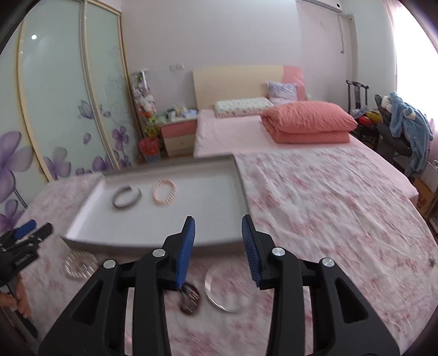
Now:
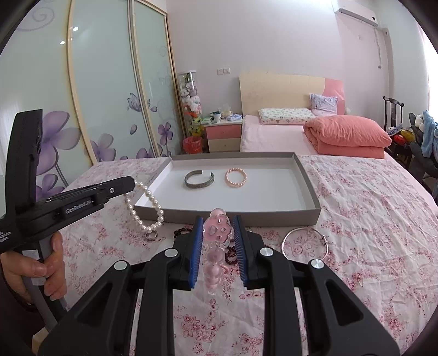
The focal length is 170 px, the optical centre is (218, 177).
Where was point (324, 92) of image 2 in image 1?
[282, 80]
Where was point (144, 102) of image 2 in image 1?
[96, 108]
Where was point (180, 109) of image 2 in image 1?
[134, 110]
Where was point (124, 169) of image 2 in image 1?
[67, 189]
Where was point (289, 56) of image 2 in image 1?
[245, 46]
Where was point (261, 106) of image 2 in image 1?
[216, 99]
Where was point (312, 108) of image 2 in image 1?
[270, 96]
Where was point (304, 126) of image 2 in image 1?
[262, 116]
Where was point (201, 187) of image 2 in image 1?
[128, 208]
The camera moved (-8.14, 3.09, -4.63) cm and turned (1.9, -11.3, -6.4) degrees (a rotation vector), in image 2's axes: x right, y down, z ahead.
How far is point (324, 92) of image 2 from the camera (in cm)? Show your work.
Same point in image 1: (282, 80)
Lens distortion: too large to triangulate
Estimated depth ≈ 171.5 cm
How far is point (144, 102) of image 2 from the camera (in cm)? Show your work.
Same point in image 1: (96, 108)
Lens distortion: too large to triangulate
Estimated depth ≈ 144.1 cm
